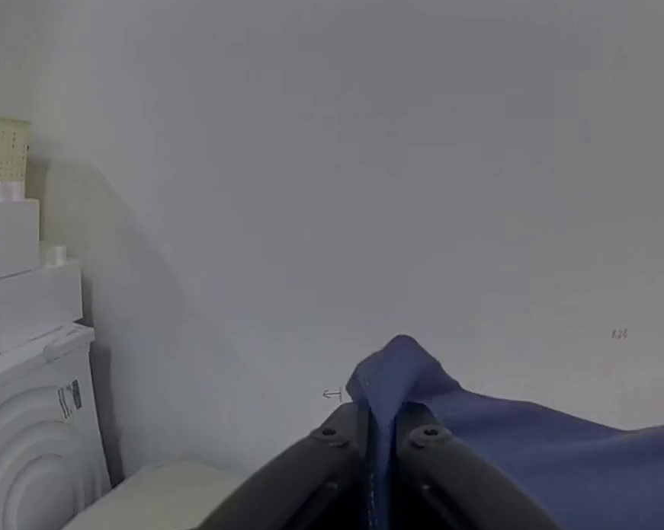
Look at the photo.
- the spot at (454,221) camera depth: 87.9 centimeters
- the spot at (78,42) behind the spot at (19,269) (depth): 21.8 centimeters
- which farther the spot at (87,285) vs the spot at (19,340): the spot at (87,285)
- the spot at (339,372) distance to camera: 97.7 centimeters
